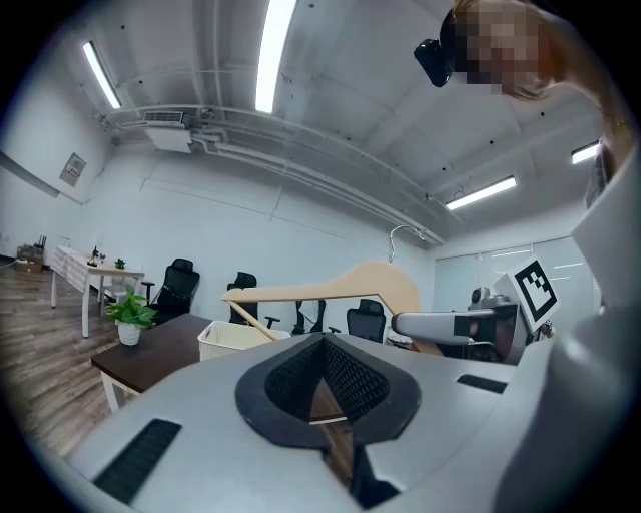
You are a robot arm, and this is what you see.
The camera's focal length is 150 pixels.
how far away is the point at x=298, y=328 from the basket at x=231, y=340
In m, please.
1.3 m
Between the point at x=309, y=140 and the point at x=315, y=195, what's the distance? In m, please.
roughly 1.1 m
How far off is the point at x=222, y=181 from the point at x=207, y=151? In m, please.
Estimated: 0.6 m.
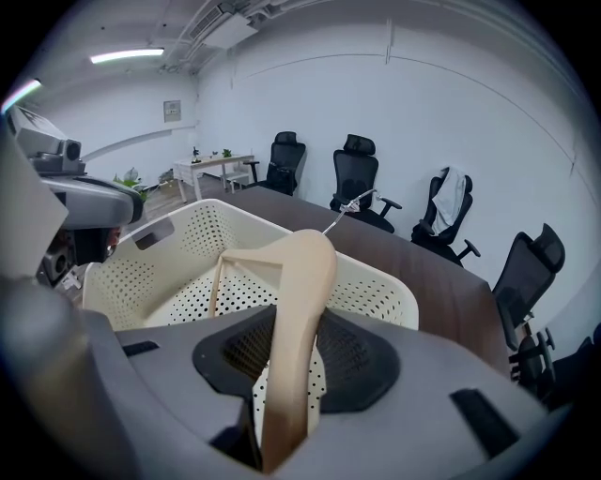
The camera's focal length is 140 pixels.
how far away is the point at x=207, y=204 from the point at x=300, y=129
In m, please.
2.0 m
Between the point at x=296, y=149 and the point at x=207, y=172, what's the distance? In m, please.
roughly 3.3 m
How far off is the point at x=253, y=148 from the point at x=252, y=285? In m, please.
Estimated: 2.7 m.
